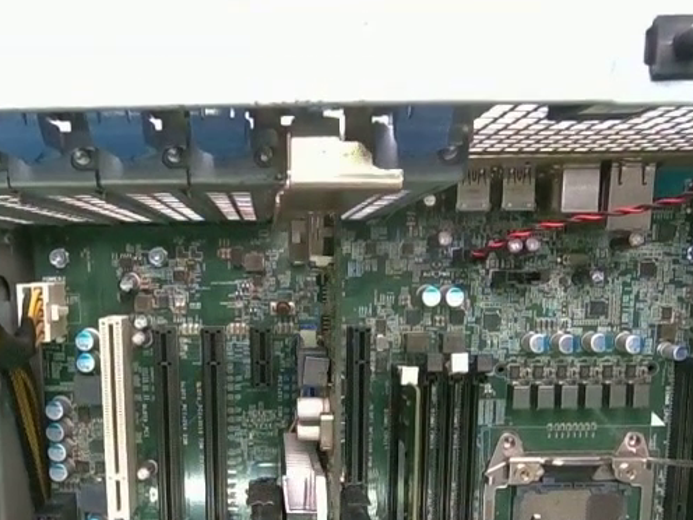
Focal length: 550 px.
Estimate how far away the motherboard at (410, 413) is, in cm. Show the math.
True span ≈ 27.2 cm
Edge pixels: (49, 451), (673, 387)
Apparent span = √((673 - 49)² + (451 - 387)²) = 627 px
Depth = focal length · true span / apparent span = 550 · 27.2 / 627 = 23.9 cm
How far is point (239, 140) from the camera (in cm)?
11.2
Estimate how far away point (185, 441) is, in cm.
23.9
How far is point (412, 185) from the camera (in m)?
0.13
